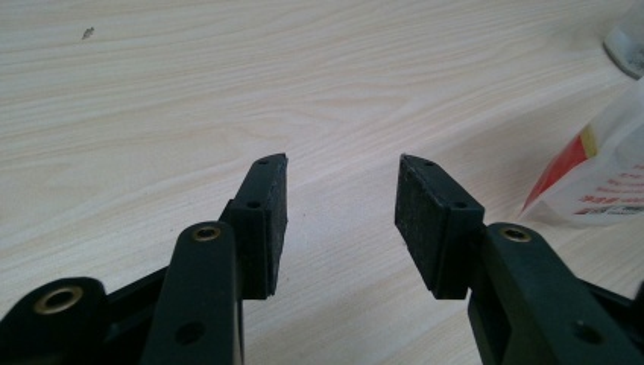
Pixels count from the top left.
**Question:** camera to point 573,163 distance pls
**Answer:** ~144 millimeters

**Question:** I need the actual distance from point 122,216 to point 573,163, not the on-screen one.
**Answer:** ~210 millimeters

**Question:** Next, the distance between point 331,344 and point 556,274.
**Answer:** ~100 millimeters

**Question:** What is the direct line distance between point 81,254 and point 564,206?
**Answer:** ~231 millimeters

